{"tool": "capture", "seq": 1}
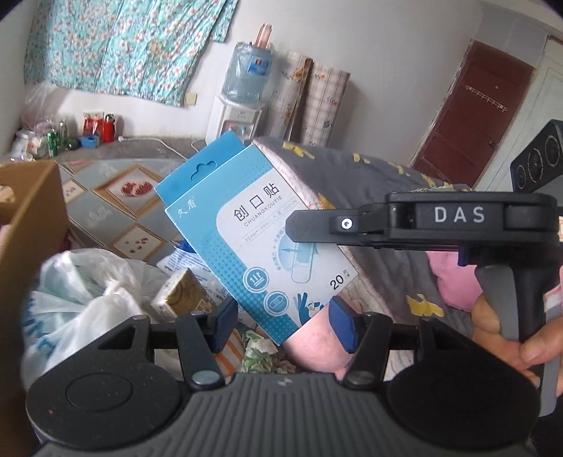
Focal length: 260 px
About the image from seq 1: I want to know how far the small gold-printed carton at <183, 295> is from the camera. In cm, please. About 21.9 cm
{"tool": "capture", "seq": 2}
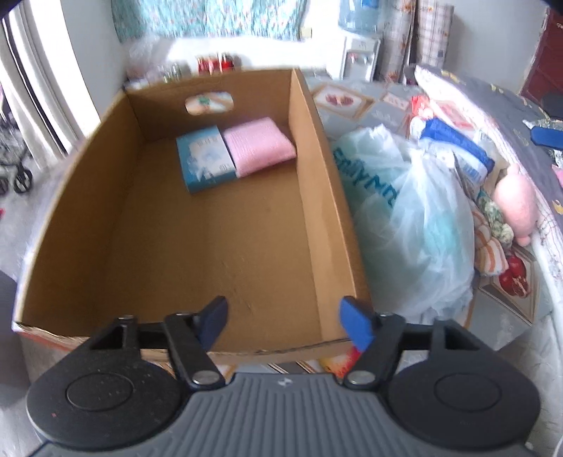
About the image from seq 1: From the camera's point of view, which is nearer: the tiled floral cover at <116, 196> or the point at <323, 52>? The tiled floral cover at <116, 196>
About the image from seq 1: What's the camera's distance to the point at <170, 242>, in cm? About 34.3 cm
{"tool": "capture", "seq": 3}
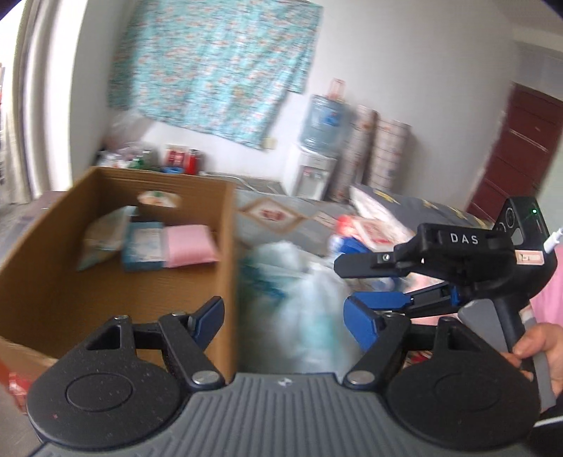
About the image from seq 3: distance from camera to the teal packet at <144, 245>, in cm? About 38.5 cm
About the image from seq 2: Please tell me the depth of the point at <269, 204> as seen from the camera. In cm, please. About 32.4 cm
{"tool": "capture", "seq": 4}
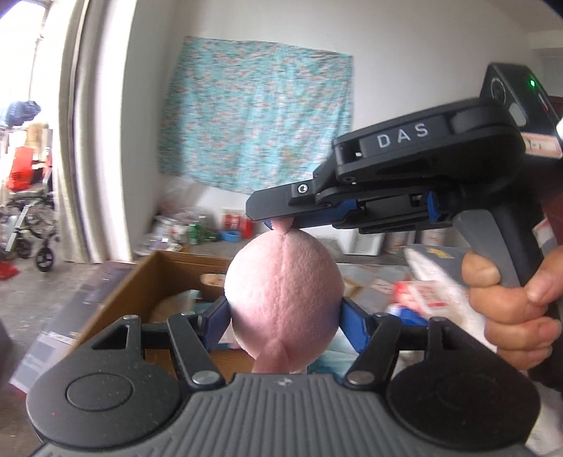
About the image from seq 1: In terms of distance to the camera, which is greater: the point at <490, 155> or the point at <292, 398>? The point at <490, 155>
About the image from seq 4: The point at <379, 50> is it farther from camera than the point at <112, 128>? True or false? True
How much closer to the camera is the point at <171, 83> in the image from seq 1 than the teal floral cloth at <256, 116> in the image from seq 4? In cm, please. 34.7 cm
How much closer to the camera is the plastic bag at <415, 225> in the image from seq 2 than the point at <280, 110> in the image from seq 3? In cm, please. 148.4 cm
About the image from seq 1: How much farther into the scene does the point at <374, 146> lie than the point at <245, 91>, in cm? About 85.1 cm
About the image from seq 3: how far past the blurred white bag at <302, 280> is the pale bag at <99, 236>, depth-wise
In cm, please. About 5.8 cm
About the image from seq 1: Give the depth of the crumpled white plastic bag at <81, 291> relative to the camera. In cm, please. About 15.9 cm
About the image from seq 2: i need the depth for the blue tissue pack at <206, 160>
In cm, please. About 34.3 cm
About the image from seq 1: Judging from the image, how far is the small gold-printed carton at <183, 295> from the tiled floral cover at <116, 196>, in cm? About 27.6 cm
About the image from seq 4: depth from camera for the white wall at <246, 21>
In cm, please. About 137.6 cm
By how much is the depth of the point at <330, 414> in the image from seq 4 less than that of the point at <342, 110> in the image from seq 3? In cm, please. 152.2 cm
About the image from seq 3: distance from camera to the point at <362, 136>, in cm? About 175.7 cm
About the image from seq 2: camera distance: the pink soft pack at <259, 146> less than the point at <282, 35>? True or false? True
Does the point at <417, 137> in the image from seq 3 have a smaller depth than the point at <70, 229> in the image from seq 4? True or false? False
